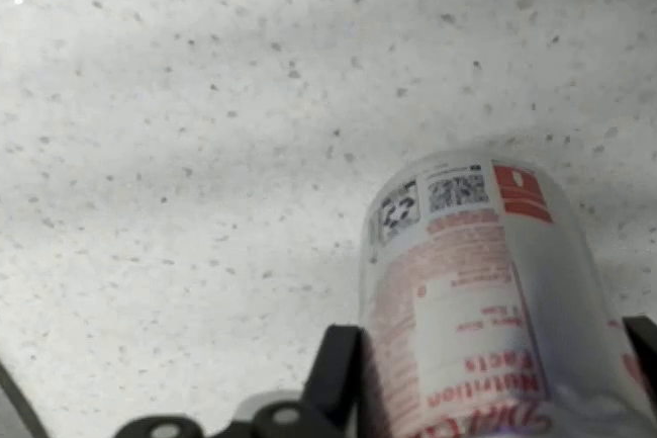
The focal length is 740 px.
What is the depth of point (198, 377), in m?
0.270
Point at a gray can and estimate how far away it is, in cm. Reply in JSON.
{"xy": [511, 413], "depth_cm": 12.3}
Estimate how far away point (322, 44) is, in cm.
19.2
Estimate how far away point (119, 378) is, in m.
0.271
